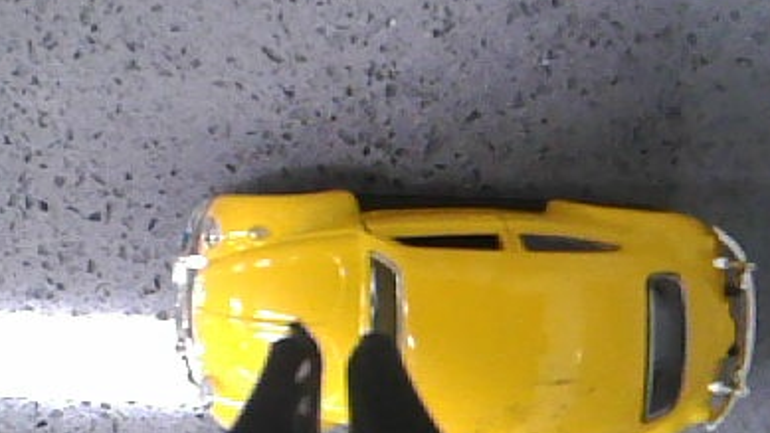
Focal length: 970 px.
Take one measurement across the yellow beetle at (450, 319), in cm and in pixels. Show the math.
Real size ≈ 11.3 cm
Endpoints: (179, 306), (752, 335)
Size in pixels = sqrt((752 - 179)^2 + (335 - 306)^2) = 574 px
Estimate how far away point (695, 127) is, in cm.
20.4
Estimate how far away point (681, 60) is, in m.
0.203
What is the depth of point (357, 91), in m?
0.205
